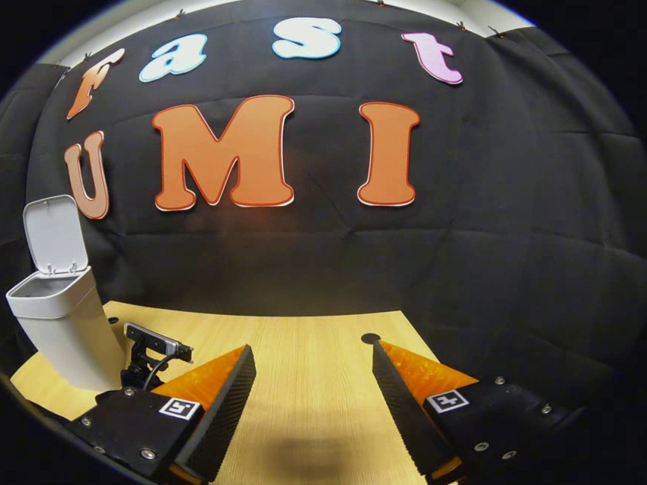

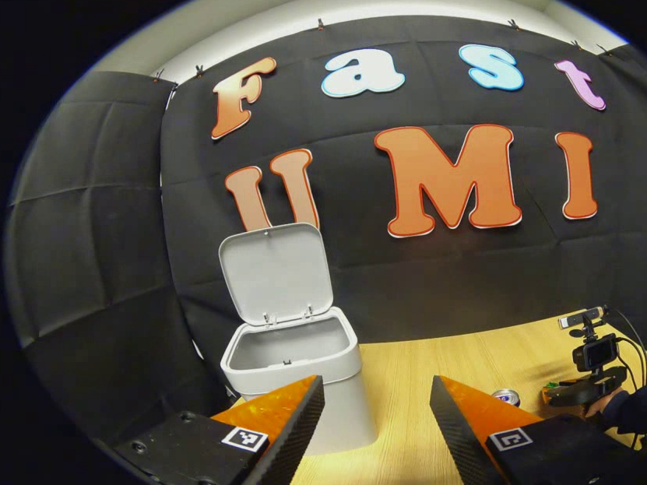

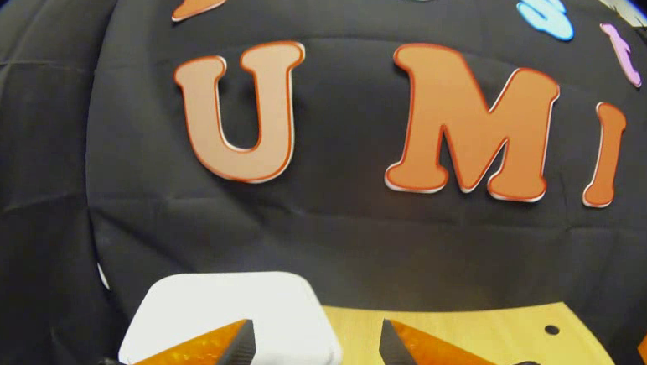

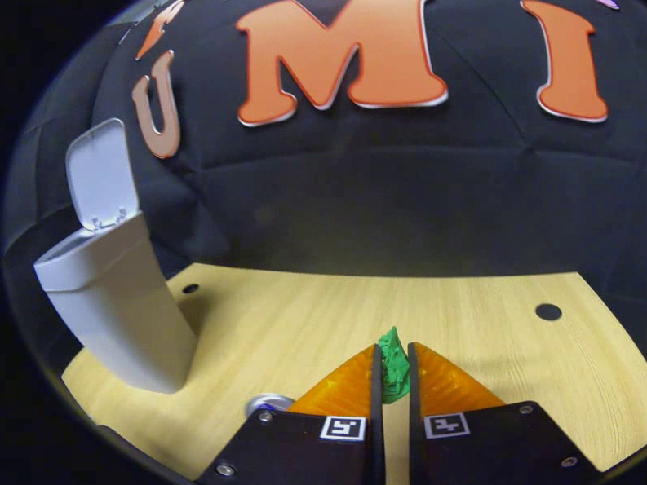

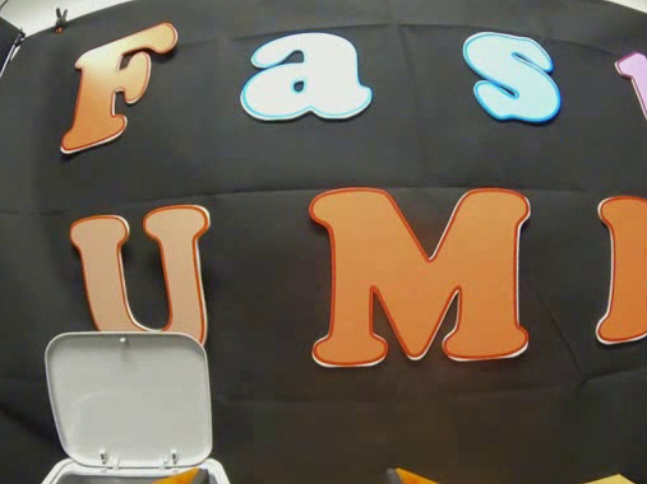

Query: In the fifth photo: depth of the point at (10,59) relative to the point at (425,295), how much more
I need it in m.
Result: 0.181
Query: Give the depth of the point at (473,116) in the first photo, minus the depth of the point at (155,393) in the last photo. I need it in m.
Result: 0.109
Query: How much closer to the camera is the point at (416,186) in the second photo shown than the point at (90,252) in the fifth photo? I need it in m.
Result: 0.142
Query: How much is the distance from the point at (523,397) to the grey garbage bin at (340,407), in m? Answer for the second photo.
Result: 0.436
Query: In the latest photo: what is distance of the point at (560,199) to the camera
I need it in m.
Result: 0.644
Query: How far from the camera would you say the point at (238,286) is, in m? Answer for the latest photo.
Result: 0.693
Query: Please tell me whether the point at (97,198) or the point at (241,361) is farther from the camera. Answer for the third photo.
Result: point at (97,198)
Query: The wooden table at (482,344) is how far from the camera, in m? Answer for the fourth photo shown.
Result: 0.313
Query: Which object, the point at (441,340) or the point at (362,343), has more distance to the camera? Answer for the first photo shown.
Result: point at (441,340)
